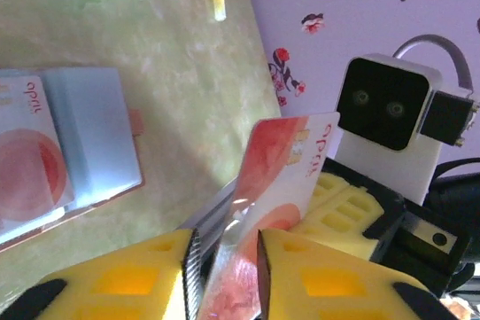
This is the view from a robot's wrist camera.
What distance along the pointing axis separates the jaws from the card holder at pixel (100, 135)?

Roughly 5.6 inches ahead of the tips.

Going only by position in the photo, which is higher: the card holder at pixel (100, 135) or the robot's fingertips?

In the photo, the card holder at pixel (100, 135) appears higher than the robot's fingertips.

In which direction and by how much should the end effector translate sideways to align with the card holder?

Around 3.7 inches to the left.

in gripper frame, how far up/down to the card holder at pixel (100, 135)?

Move 2.5 inches down.

